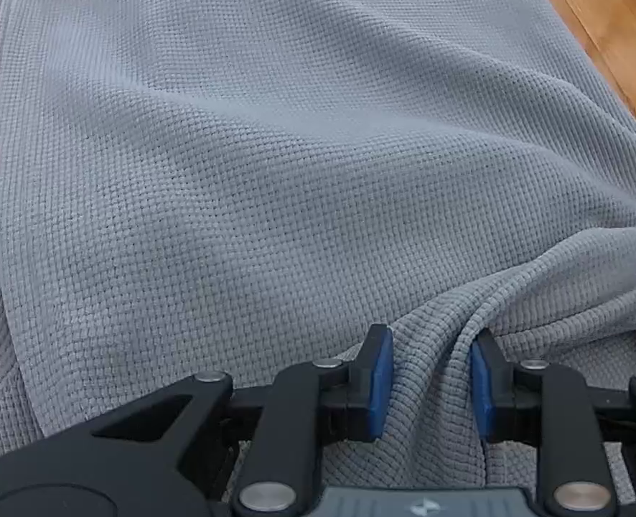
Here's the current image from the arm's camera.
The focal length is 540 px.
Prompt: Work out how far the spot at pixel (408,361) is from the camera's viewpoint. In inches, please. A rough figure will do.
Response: 5

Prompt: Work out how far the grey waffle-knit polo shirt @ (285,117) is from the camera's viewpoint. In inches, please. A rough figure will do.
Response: 6

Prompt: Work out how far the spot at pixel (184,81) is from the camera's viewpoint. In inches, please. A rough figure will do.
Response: 7

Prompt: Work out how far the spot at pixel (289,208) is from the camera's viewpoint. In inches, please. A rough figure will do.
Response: 6

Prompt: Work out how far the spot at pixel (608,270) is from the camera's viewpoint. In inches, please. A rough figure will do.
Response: 5

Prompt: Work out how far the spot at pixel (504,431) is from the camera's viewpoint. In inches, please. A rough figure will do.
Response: 4

